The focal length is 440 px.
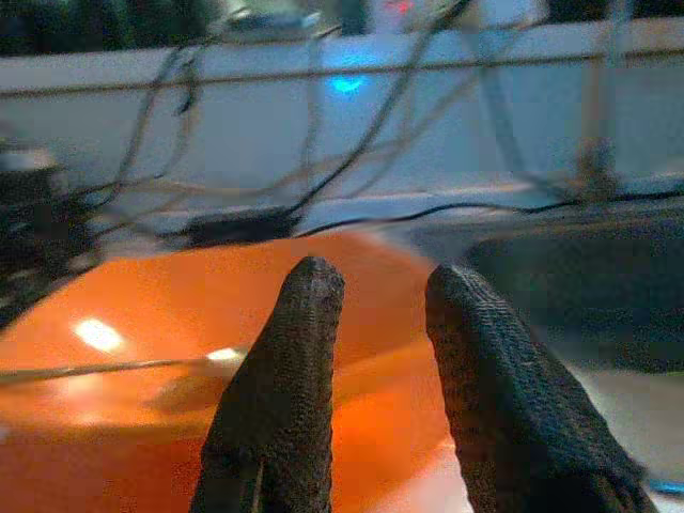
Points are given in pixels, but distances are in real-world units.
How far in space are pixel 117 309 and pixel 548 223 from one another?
1.558 ft

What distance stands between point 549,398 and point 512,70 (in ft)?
1.750

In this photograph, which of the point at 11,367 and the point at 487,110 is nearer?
the point at 11,367

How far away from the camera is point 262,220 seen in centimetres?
52.1

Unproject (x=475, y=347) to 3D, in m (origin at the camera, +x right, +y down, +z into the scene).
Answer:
(0.021, 0.015, 0.071)

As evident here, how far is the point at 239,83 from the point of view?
1.636ft

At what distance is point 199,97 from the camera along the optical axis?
50.1 cm

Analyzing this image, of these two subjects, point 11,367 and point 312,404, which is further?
point 11,367

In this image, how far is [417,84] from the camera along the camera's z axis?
0.505 meters

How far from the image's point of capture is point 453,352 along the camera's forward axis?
0.080 meters

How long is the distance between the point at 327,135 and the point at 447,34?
18.0cm

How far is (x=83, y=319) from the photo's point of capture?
0.701ft

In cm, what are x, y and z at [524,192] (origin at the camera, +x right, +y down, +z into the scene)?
(23.7, -8.4, 56.9)

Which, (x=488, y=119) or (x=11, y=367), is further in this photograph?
(x=488, y=119)

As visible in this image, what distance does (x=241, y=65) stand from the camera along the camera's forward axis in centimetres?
49.0

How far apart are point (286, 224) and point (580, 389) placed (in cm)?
48.1

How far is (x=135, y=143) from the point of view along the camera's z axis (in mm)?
518
